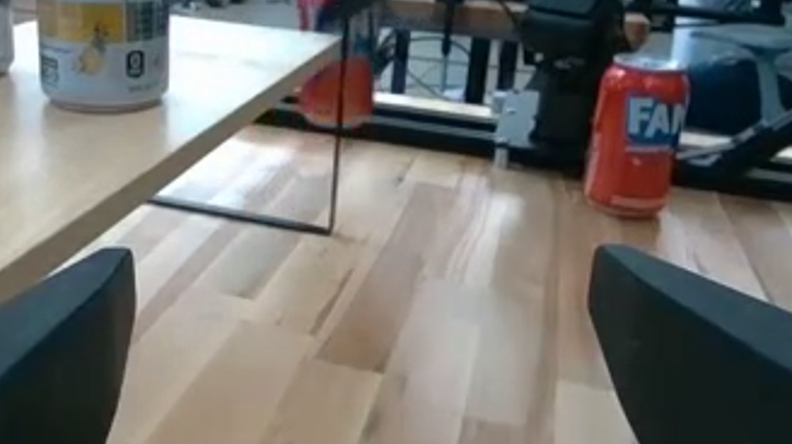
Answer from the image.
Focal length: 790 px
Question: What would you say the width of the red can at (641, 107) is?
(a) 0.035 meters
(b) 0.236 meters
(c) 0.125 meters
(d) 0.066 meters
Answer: (d) 0.066 meters

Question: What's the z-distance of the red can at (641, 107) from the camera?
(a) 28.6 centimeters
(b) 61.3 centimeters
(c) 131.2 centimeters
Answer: (b) 61.3 centimeters

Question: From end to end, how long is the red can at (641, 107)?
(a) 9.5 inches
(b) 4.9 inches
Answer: (b) 4.9 inches

